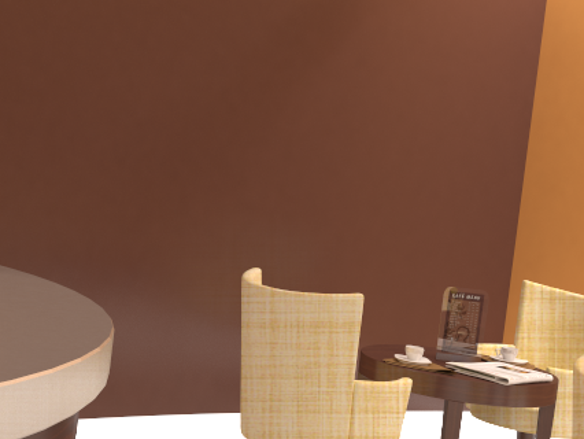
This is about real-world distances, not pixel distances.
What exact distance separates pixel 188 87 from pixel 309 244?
1195mm

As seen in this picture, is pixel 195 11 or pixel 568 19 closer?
pixel 195 11

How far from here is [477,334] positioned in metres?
5.58

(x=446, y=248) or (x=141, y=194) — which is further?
(x=446, y=248)

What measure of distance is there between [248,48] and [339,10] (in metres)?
0.65

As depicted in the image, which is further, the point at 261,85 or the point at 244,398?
the point at 261,85

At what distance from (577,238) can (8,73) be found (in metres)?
3.52

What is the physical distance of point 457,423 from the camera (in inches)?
201

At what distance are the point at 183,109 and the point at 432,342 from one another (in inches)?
88.6

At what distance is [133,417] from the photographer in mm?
6316

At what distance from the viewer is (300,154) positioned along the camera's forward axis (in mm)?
6685

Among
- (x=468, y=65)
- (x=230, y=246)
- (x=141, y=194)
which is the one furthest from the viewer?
(x=468, y=65)

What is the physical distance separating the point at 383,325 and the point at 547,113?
1.66 metres

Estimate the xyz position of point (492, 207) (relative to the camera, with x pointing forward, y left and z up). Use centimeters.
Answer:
(752, -122, 7)

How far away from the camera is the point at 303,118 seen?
667cm

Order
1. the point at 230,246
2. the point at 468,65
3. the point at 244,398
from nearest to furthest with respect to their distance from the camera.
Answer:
the point at 244,398, the point at 230,246, the point at 468,65

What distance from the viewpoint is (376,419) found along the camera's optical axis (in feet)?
15.7

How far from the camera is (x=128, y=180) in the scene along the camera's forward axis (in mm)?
6001

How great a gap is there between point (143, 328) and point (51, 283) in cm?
311

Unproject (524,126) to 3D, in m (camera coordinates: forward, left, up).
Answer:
(7.59, -1.42, 0.57)

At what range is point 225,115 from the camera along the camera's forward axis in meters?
6.35

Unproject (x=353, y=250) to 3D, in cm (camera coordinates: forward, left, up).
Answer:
(697, -34, -17)

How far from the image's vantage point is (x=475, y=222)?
7458 millimetres
